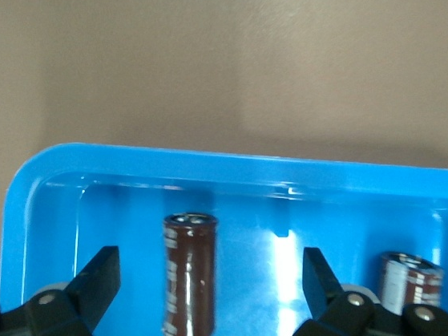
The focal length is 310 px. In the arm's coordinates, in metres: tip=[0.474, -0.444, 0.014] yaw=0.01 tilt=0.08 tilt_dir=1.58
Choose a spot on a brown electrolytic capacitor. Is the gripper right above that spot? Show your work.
Brown electrolytic capacitor: pixel (190, 272)
Going straight down, the gripper lands at: (211, 264)
Gap right in the picture ≈ -0.009 m
Gap up in the picture ≈ 0.002 m
Picture right, in the arm's axes = (cos(yaw), sin(yaw)) = (cos(0.01), sin(0.01)) = (1.000, 0.010)
Picture up, in the arm's axes = (-sin(yaw), cos(yaw)) = (-0.010, 1.000)
Move = gap right * picture right + gap up * picture up = -0.009 * (1.000, 0.010) + 0.002 * (-0.010, 1.000) = (-0.009, 0.002) m
Target = tip + move = (0.474, -0.444) + (-0.009, 0.002) = (0.465, -0.442) m
Distance to move = sqrt((-0.009)^2 + 0.002^2) = 0.009 m
Lined up (within 0.02 m)? 0.009 < 0.02, so yes
